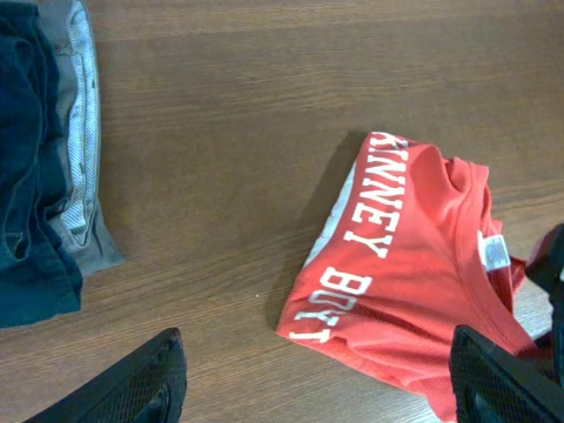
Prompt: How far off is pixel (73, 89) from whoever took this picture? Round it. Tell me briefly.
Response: I'd say 35 cm.

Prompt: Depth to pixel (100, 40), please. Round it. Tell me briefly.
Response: Roughly 40 cm from the viewpoint.

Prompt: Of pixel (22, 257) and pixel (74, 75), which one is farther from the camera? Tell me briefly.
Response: Pixel (74, 75) sits farther back.

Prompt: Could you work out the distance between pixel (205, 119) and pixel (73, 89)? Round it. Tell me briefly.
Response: Approximately 11 cm.

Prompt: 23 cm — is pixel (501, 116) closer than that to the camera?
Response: no

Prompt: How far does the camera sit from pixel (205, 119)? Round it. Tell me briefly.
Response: Roughly 40 cm from the viewpoint.

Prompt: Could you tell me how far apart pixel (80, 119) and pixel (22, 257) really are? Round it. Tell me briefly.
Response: My estimate is 14 cm.

